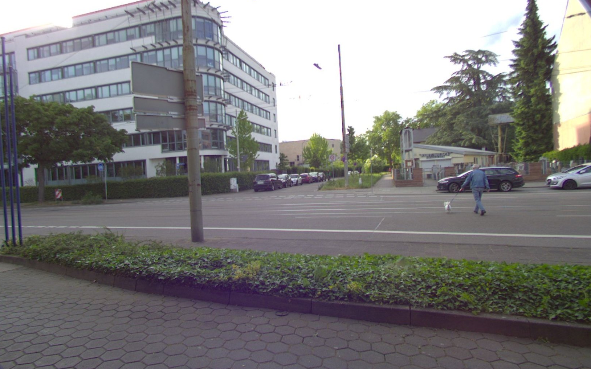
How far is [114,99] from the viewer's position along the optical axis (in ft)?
138

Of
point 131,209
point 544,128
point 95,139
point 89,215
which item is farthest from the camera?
point 544,128

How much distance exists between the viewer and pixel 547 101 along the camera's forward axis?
41.8 m

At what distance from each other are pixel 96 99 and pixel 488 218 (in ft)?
148

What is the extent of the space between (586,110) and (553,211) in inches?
1013

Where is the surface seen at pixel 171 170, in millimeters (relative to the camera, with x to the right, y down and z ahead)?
(-13153, -1467, 37360)

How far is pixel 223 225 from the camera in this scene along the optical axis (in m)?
13.1

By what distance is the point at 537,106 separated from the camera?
39.7 meters

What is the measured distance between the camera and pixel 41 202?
102 ft

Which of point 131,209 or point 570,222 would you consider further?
point 131,209

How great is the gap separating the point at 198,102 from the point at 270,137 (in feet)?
200

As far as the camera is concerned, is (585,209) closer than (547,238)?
No

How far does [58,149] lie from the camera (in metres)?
28.2

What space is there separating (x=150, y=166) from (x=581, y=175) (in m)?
39.0

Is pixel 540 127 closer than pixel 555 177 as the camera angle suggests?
No

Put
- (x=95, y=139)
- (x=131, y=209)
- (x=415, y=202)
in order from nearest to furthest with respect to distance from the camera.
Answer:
1. (x=415, y=202)
2. (x=131, y=209)
3. (x=95, y=139)

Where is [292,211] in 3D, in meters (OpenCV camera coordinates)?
(-0.17, 1.19, 16.77)

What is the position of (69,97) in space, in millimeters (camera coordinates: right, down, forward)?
(-28864, -10790, 44011)

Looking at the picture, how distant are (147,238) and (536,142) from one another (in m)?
43.0

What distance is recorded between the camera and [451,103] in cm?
7799

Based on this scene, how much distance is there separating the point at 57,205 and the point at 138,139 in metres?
16.8

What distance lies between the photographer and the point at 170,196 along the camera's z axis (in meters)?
31.7

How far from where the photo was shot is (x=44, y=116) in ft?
93.6
